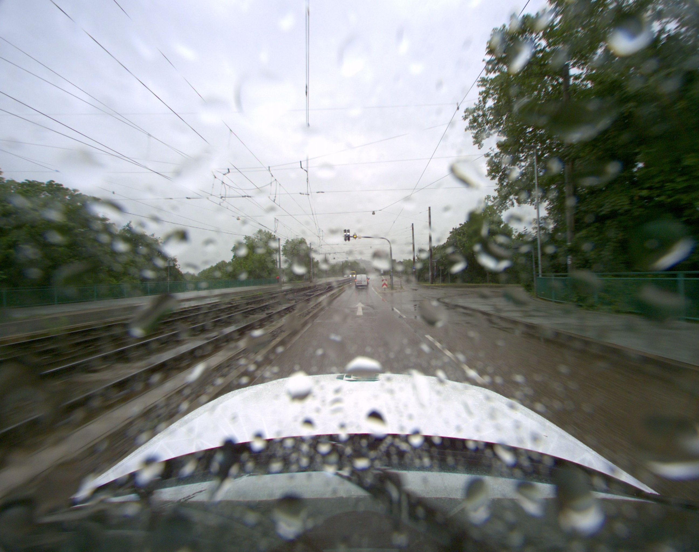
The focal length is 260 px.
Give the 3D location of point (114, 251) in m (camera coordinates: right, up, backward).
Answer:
(-20.31, 1.95, -22.16)

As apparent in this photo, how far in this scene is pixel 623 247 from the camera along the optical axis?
11353 mm

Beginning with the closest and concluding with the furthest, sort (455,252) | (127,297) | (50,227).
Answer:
1. (50,227)
2. (127,297)
3. (455,252)

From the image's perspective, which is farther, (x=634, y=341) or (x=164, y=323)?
(x=164, y=323)

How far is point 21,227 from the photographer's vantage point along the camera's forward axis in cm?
1674

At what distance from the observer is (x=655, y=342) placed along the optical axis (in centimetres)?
510

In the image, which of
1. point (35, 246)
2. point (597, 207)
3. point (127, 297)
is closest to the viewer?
point (597, 207)

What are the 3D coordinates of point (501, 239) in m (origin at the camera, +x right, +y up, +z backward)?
(21.08, 4.96, -37.49)

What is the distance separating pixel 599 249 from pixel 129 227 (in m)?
65.4

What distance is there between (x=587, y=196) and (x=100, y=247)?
3180 centimetres

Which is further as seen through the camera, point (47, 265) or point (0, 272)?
point (47, 265)

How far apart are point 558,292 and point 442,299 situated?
19.4 feet

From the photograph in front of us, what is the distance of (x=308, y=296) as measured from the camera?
21.1 m

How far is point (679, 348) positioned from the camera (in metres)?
4.63

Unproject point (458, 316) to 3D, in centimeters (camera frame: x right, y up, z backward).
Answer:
(375, -151, -945)

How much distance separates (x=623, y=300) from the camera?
345 inches

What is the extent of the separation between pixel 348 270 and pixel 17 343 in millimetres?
20134

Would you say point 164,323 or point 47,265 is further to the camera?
point 47,265

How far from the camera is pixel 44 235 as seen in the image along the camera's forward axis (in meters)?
16.5

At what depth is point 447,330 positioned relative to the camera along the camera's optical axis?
23.7 ft

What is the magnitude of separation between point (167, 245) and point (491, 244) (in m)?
62.4

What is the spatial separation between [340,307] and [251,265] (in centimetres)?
4061

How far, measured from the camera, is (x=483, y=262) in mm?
45777
